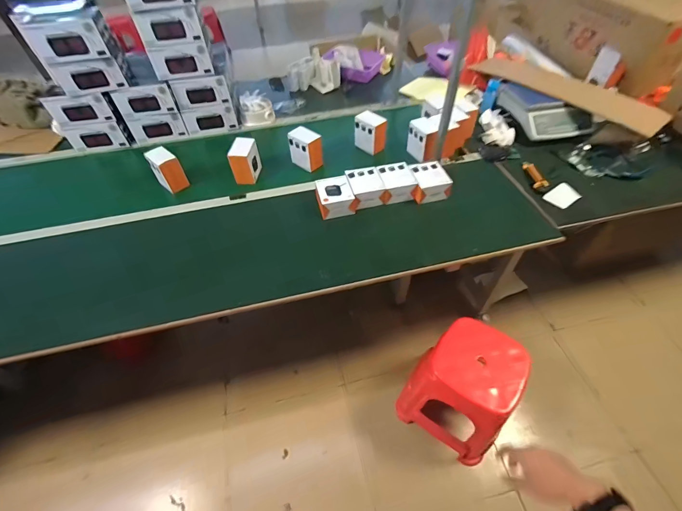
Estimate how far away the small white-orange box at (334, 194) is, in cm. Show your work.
Edges: (333, 177), (341, 217)
Physical size ≈ 12.2 cm
Size in the image = √((341 - 333)² + (217 - 177)²) = 41 px
Focal length ≈ 330 px
Distance = focal length · physical size / size in the image = 330 · 12.2 / 41 = 98.2 cm
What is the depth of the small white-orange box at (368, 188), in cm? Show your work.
Edges: (360, 168), (373, 207)
Physical size ≈ 12.5 cm
Size in the image = √((373 - 360)² + (207 - 168)²) = 41 px
Distance = focal length · physical size / size in the image = 330 · 12.5 / 41 = 100.6 cm
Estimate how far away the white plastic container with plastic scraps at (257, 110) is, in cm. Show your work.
Edges: (239, 111), (274, 111)
Physical size ≈ 13.8 cm
Size in the image = 274 - 239 = 35 px
Distance = focal length · physical size / size in the image = 330 · 13.8 / 35 = 130.1 cm
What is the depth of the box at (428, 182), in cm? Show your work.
Edges: (412, 192), (452, 186)
Physical size ≈ 12.2 cm
Size in the image = √((452 - 412)² + (192 - 186)²) = 40 px
Distance = focal length · physical size / size in the image = 330 · 12.2 / 40 = 100.6 cm
